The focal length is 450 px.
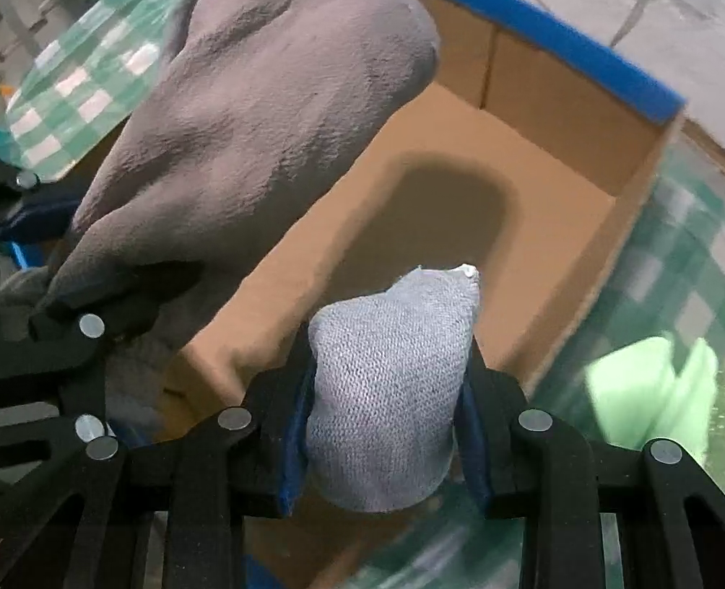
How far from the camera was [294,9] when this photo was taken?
13.1cm

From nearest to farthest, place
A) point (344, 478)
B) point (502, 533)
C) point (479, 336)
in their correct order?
point (344, 478) < point (502, 533) < point (479, 336)

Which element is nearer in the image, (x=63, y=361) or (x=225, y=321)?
(x=63, y=361)

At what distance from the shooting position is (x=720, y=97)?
0.555 metres

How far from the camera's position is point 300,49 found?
12.3 centimetres

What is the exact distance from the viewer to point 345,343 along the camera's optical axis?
0.301 ft

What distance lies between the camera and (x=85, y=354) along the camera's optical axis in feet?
0.310

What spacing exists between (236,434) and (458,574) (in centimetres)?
20.5

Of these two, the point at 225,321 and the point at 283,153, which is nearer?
the point at 283,153

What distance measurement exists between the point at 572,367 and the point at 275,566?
193 millimetres

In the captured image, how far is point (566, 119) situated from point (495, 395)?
236 mm

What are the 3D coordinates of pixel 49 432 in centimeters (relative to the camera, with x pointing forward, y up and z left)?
(7.7, -3.3, 6.8)

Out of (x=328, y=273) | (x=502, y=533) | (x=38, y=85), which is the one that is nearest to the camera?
(x=502, y=533)

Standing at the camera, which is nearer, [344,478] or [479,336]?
[344,478]

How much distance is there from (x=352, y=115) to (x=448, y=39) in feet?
0.667

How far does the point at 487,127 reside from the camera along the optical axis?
305 mm

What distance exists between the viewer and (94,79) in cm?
35.9

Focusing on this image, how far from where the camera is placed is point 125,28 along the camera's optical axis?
1.166 feet

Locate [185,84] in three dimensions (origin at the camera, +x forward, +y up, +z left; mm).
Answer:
(117, 61, 55)

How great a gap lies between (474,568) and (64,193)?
261 millimetres

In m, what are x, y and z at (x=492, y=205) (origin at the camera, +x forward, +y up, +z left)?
(0.288, 0.059, -0.087)

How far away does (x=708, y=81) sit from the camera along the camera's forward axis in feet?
1.820
